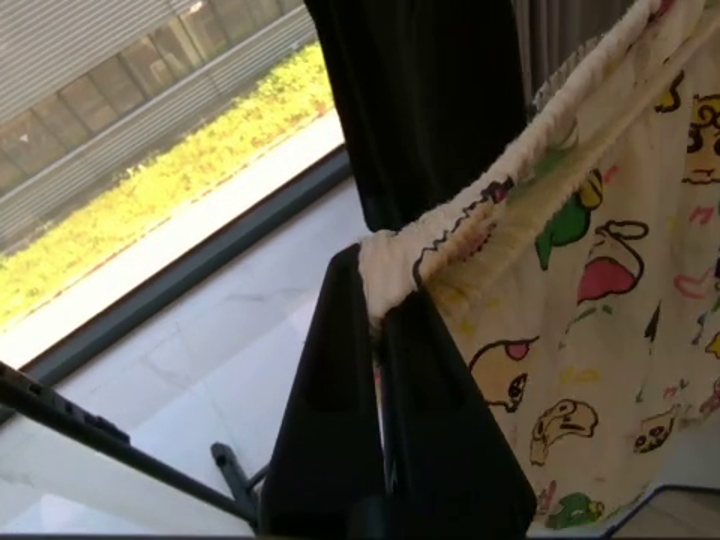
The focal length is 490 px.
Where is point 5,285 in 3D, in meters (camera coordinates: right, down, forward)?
(-0.763, 0.034, 1.004)

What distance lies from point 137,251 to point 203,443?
1.579 feet

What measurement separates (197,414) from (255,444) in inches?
5.70

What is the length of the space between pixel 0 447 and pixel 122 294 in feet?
1.318

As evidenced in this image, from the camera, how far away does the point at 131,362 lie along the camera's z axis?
1.049 meters

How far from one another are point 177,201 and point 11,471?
0.663 m

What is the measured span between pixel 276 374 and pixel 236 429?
0.127 metres

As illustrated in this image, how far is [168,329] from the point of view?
1.081 meters

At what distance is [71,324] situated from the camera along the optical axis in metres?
1.087

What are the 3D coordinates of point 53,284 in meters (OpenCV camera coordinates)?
(-0.688, 0.032, 1.056)

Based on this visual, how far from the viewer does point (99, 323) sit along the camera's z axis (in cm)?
107.9

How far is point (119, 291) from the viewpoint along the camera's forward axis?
111.4 centimetres

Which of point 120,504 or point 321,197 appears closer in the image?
point 120,504

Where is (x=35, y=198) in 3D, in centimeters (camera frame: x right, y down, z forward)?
(-64.5, -14.2, 93.2)

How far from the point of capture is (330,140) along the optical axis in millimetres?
1259

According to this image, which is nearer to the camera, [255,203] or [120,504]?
[120,504]

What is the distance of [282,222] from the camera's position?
3.886 ft

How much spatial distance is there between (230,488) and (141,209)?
0.637 metres

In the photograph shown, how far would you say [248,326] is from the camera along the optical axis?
104.1cm

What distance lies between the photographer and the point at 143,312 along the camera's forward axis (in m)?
1.098
